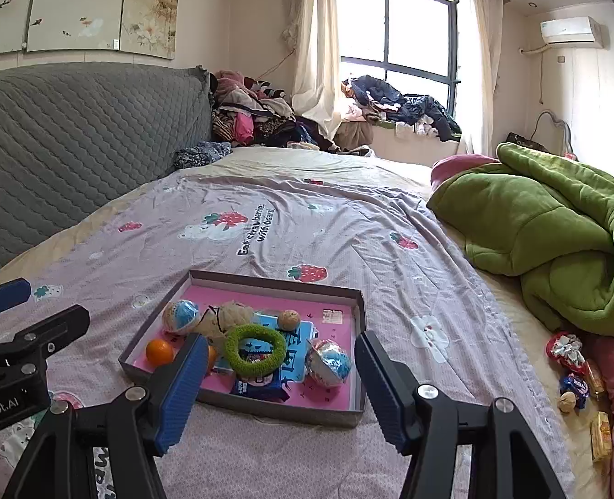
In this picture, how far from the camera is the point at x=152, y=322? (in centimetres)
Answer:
35.1 cm
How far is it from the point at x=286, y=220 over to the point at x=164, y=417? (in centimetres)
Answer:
65.9 cm
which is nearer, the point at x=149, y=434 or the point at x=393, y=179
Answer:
the point at x=149, y=434
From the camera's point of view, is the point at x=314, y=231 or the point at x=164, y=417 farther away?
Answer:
the point at x=314, y=231
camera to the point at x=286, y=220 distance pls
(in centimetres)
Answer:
71.0 cm
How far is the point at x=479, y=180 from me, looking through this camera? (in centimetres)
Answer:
65.4 cm
